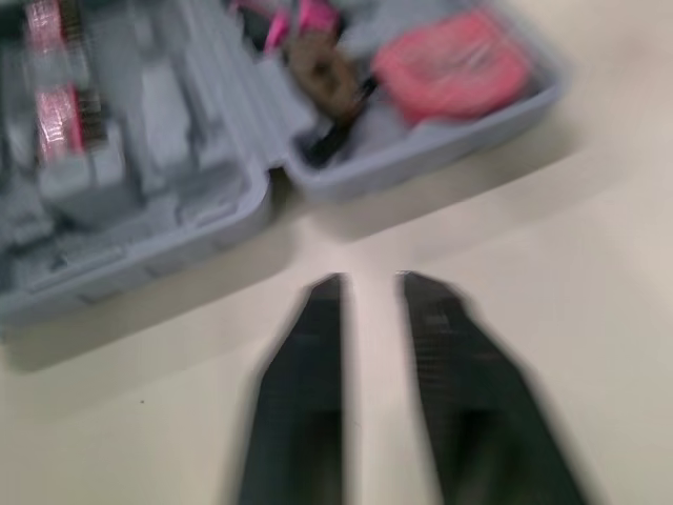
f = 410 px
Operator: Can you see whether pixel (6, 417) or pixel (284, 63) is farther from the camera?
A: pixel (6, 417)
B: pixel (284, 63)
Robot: B: pixel (284, 63)
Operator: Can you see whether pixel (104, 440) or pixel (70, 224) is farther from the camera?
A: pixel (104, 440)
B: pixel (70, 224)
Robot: B: pixel (70, 224)
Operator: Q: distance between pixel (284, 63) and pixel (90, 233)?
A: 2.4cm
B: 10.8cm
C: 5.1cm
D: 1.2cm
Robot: B: 10.8cm
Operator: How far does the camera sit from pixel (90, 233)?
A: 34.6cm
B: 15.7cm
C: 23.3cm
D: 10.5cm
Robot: B: 15.7cm
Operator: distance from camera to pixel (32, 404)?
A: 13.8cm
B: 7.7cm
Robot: A: 13.8cm
